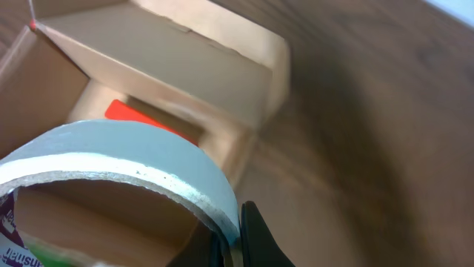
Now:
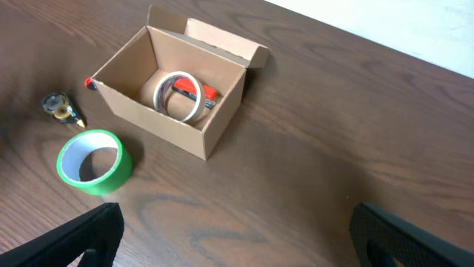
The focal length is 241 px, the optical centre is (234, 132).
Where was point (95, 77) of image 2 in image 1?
out of view
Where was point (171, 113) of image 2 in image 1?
hidden
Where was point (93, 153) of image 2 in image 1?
out of view
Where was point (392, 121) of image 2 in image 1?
[448, 153]
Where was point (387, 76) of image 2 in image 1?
[451, 73]
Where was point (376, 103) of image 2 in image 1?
[432, 124]
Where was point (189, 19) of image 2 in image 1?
out of view
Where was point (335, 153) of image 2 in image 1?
[372, 214]
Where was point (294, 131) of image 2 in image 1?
[318, 185]
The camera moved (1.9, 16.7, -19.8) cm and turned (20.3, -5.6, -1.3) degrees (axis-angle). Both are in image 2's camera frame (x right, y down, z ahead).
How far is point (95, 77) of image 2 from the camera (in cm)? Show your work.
In image 1: out of view, so can't triangulate
Estimated depth ≈ 34.9 cm
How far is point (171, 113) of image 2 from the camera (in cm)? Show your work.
In image 1: hidden, so can't triangulate
Estimated depth ≈ 44.2 cm
